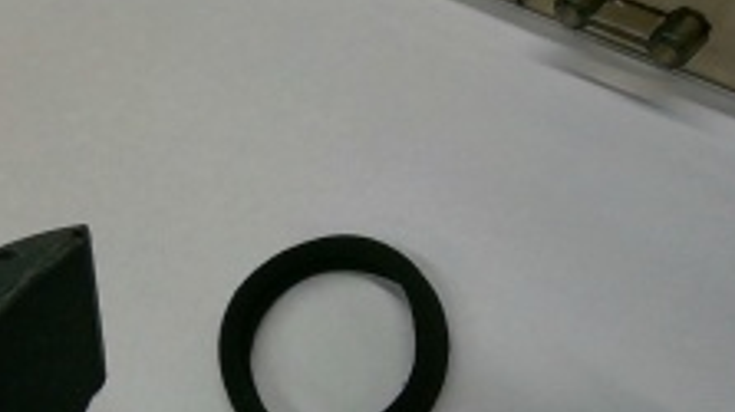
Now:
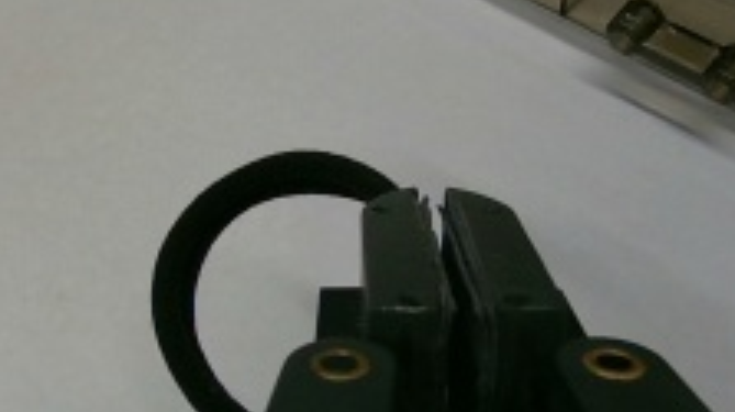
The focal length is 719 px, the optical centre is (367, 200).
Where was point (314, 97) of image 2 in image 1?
[277, 93]
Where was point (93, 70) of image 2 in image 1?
[70, 81]
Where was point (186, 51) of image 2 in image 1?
[158, 59]
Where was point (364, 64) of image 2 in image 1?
[326, 60]
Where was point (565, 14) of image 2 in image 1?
[522, 4]
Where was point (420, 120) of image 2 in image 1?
[378, 107]
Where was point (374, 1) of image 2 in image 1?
[338, 4]
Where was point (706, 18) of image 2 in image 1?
out of view
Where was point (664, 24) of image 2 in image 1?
out of view
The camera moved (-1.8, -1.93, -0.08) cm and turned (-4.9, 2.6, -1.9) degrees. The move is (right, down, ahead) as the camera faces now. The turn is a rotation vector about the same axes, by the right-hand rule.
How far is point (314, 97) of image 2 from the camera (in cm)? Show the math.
Match in image 1: (277, 93)
Lens distortion: small
Corrected for the turn = (277, 93) rotated by (4.9, -2.6, 1.9) degrees = (247, 25)
Shift in y = 25 - 97 = -72 px
Pixels from centre = 25 - 200 = -175 px
Depth = (focal length * move down - pixels from centre * move ahead) / shift = (719 * (-1.93) - (-175) * (-0.08)) / (-72) = (-1387.67 - 14) / (-72) = -1401.67 / (-72) = 19.5 cm
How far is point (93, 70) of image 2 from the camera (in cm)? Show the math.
Match in image 1: (70, 81)
Lens distortion: small
Corrected for the turn = (70, 81) rotated by (4.9, -2.6, 1.9) degrees = (30, 3)
Shift in y = 3 - 70 = -67 px
Pixels from centre = 3 - 200 = -197 px
Depth = (focal length * move down - pixels from centre * move ahead) / shift = (719 * (-1.93) - (-197) * (-0.08)) / (-67) = (-1387.67 - 15.76) / (-67) = -1403.43 / (-67) = 20.9 cm
